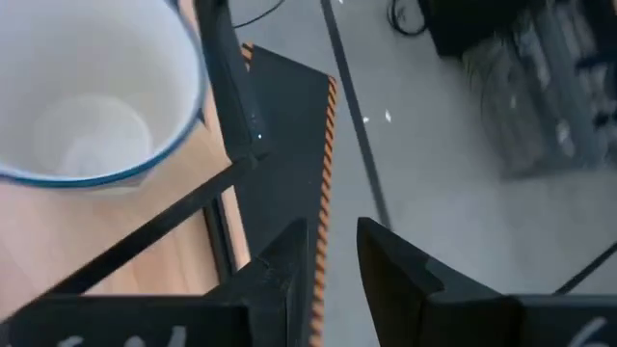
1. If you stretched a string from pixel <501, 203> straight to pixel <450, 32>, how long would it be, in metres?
1.168 metres.
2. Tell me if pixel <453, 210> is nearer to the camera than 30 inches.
No.
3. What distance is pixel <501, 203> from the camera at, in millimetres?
2078 millimetres.
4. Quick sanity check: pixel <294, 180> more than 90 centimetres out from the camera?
Yes.
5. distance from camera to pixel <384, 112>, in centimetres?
168.6 centimetres.
